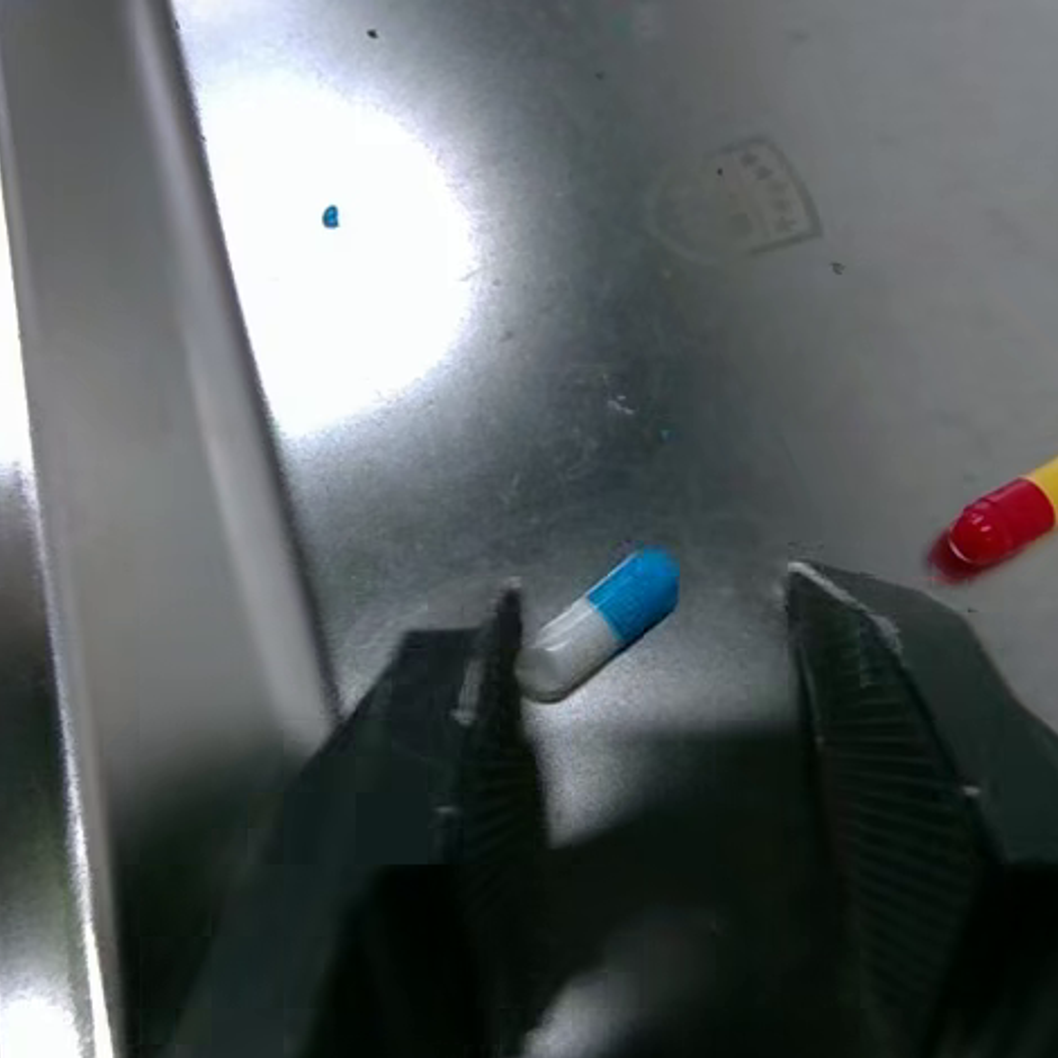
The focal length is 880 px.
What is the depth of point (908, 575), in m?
0.105
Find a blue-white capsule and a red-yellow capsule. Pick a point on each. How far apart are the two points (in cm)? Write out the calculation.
Blue-white capsule: pixel (604, 622), depth: about 10.1 cm
Red-yellow capsule: pixel (1027, 512), depth: about 10.4 cm
Offset in the image plane: about 5.2 cm
Depth offset = 10.4 - 10.1 = 0.3 cm
Total distance = sqrt(offset in the image plane^2 + depth offset^2) = sqrt(5.2^2 + 0.3^2) = 5.2 cm
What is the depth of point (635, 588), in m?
0.102
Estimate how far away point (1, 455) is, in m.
0.089
